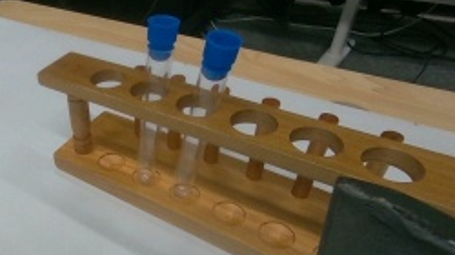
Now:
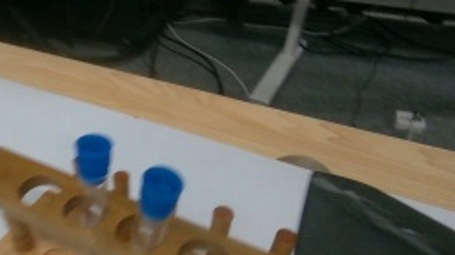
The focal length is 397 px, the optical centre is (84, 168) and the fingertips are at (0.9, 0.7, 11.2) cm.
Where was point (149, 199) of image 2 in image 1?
[212, 49]
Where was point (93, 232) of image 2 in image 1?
[156, 104]
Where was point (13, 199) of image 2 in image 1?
[86, 83]
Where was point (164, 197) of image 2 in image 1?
[226, 47]
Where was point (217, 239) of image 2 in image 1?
[267, 109]
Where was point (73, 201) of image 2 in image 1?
[138, 85]
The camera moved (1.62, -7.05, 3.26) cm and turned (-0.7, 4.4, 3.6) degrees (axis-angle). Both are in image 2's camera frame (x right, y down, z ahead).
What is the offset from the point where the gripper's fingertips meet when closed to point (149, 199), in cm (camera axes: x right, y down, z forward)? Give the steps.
In image 1: (212, 49)
Lens distortion: small
Corrected for the turn = (212, 49) rotated by (0.7, -4.4, -3.6) degrees = (172, 39)
Disparity in y = 39 - 199 = -160 px
Pixels from centre = 39 - 168 = -129 px
Depth = (focal length * move down - pixels from centre * move ahead) / disparity = (397 * (-7.05) - (-129) * 3.26) / (-160) = (-2798.85 - (-420.54)) / (-160) = -2378.31 / (-160) = 14.9 cm
Right of the camera = (x - centre x) * depth / focal length = (149 - 84) * 14.9 / 397 = 2.4 cm
Down from the camera = (y - centre y) * depth / focal length = (199 - 168) * 14.9 / 397 = 1.2 cm
Offset = (right, down, depth) - fingertips = (2.4, 1.2, 14.9) - (0.9, 0.7, 11.2) = (1.5, 0.5, 3.7) cm
Between the fingers? no
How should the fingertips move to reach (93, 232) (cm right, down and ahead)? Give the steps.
In image 1: (156, 104)
Lens distortion: small
Corrected for the turn = (156, 104) rotated by (0.7, -4.4, -3.6) degrees = (121, 96)
Disparity in y = 96 - 232 = -136 px
Pixels from centre = 96 - 168 = -72 px
Depth = (focal length * move down - pixels from centre * move ahead) / disparity = (397 * (-7.05) - (-72) * 3.26) / (-136) = (-2798.85 - (-234.72)) / (-136) = -2564.13 / (-136) = 18.9 cm
Right of the camera = (x - centre x) * depth / focal length = (93 - 84) * 18.9 / 397 = 0.4 cm
Down from the camera = (y - centre y) * depth / focal length = (232 - 168) * 18.9 / 397 = 3.0 cm
Offset = (right, down, depth) - fingertips = (0.4, 3.0, 18.9) - (0.9, 0.7, 11.2) = (-0.5, 2.3, 7.7) cm
Between the fingers? no
